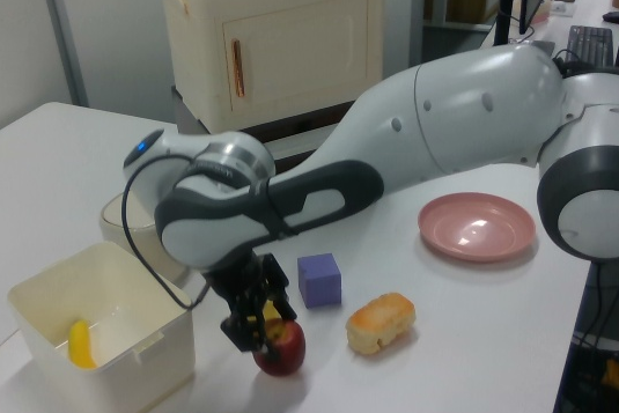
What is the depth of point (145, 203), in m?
0.845
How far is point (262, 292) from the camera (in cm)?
95.6
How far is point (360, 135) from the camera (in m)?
0.655
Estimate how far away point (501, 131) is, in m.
0.604
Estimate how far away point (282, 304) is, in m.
0.999
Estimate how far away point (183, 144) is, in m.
0.813
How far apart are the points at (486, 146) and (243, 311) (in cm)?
41.9
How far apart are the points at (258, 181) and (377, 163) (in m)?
0.173
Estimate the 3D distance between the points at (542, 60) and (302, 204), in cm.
24.5
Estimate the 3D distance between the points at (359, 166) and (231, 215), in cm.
13.9
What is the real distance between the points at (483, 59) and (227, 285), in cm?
43.6
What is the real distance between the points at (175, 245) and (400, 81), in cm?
28.1
